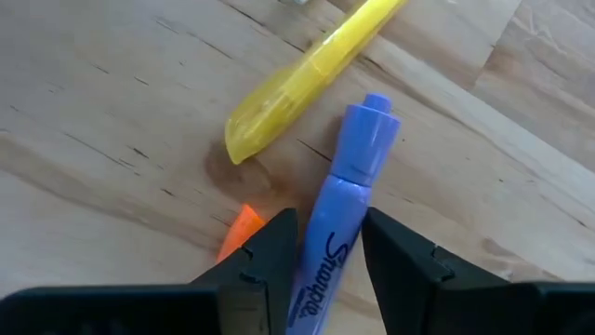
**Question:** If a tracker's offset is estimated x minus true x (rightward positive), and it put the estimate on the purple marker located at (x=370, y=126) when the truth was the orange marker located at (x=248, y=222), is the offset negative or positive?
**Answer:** Positive.

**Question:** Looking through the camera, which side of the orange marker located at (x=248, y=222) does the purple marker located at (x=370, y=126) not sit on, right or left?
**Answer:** Left.

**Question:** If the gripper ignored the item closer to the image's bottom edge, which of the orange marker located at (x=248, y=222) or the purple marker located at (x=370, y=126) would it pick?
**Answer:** The purple marker.

